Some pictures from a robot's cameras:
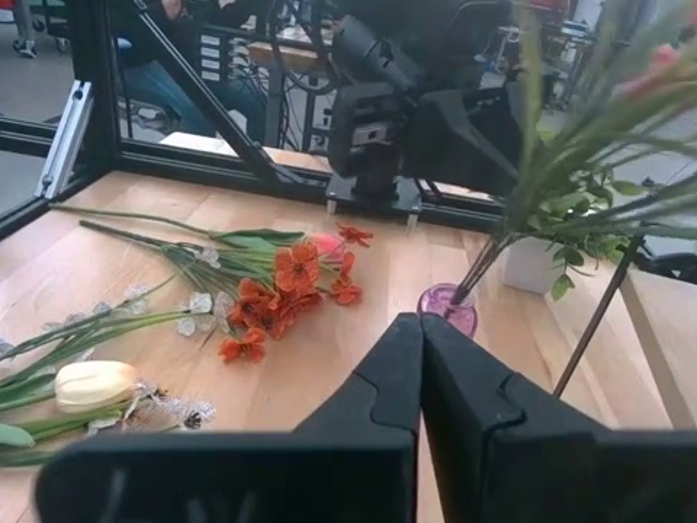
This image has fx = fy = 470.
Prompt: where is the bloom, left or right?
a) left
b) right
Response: a) left

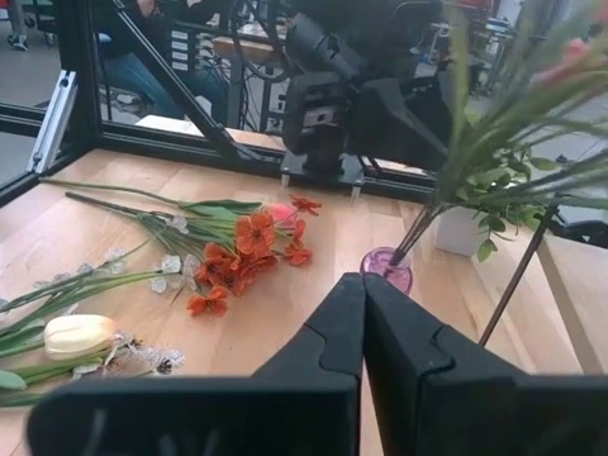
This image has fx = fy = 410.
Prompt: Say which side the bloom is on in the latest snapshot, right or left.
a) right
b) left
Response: b) left

